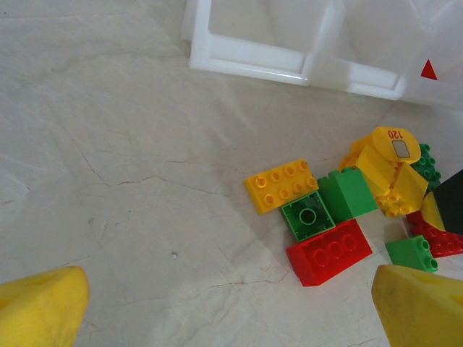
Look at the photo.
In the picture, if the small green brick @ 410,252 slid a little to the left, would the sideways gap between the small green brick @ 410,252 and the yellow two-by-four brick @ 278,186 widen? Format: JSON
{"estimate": "no"}
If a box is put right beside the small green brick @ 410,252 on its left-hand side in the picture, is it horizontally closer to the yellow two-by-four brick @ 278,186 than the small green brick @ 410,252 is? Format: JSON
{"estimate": "yes"}
